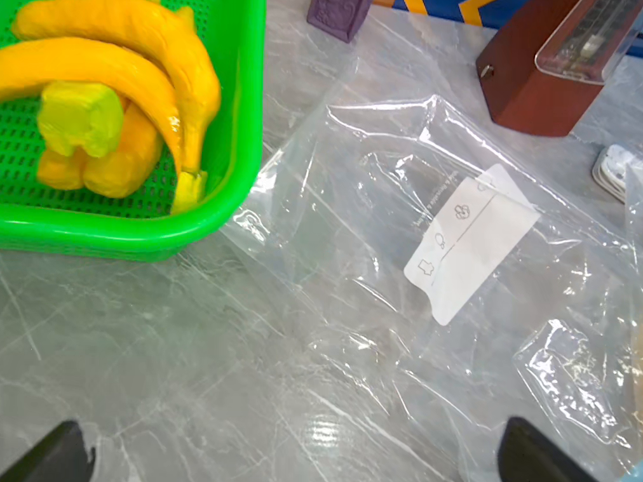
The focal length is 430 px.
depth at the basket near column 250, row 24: 28.7 cm
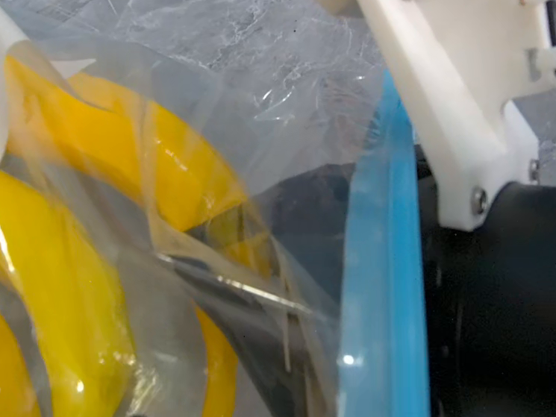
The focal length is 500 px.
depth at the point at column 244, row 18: 30.5 cm
